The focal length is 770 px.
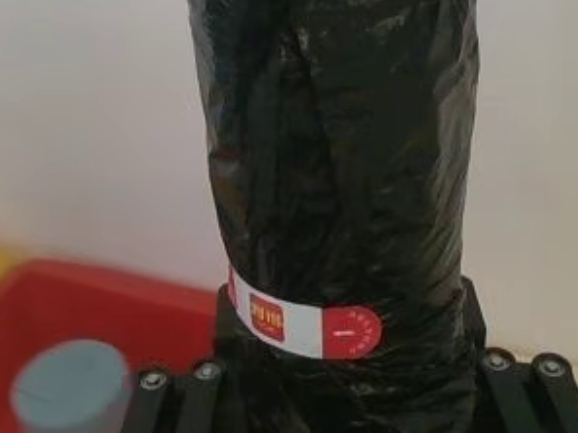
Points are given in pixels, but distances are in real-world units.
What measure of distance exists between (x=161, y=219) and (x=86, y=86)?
74 mm

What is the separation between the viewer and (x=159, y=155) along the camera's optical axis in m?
0.35

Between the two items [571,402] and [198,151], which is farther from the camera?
[198,151]

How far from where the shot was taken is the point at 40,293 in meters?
0.41

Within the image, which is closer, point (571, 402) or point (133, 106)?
point (571, 402)

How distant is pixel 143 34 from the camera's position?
1.015 feet

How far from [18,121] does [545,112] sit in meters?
0.27

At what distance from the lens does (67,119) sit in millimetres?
372

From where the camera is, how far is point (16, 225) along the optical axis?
45.5 cm

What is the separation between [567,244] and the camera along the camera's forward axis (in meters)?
0.28

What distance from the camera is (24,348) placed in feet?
1.33

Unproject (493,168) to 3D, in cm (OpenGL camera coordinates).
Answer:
(7.5, 1.8, -27.9)

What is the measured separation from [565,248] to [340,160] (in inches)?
8.20

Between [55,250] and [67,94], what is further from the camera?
[55,250]

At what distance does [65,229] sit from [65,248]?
1.7 centimetres

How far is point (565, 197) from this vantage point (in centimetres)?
27.2

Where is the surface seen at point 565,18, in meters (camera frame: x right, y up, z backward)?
(0.085, 0.061, -0.229)
